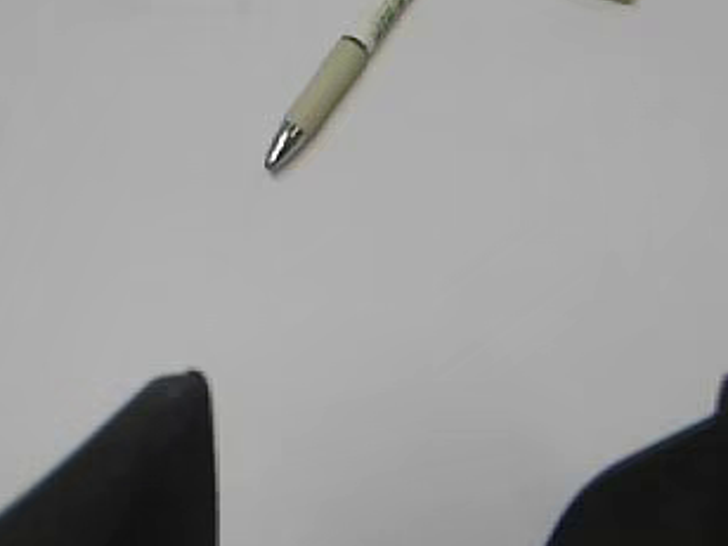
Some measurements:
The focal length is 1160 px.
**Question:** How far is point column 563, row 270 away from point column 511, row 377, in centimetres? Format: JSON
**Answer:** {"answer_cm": 3.9}

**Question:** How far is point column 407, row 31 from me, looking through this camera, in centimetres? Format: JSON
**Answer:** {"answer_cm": 40.2}

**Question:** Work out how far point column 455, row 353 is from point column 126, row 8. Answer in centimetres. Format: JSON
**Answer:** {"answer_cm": 17.0}

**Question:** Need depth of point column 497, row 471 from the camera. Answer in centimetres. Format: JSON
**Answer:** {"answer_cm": 34.2}

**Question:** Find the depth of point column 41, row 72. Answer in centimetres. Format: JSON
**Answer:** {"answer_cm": 39.8}

